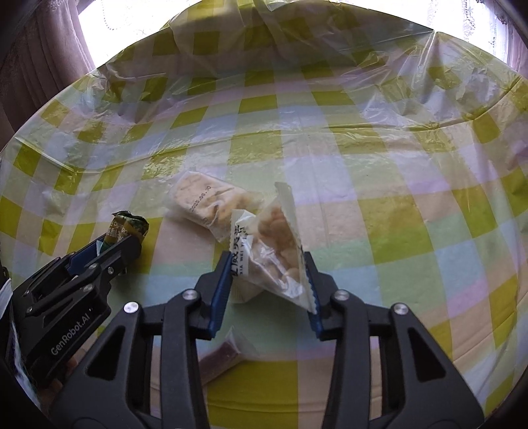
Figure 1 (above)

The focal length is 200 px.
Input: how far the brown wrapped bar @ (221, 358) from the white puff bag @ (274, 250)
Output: It's about 71 millimetres.
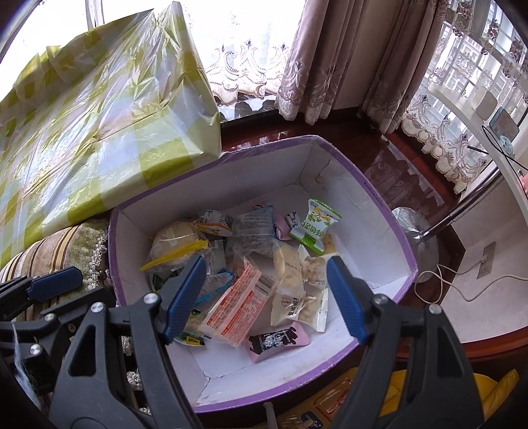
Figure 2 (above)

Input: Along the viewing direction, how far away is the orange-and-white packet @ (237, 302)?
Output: The depth is 212 millimetres.
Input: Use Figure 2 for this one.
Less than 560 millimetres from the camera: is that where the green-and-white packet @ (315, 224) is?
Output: yep
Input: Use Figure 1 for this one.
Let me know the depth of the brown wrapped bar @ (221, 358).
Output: I'd say 89 millimetres.
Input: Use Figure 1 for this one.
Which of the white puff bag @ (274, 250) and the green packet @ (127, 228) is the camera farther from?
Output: The green packet lies farther out.
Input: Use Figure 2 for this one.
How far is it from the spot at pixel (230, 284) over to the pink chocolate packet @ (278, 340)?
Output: 98 millimetres
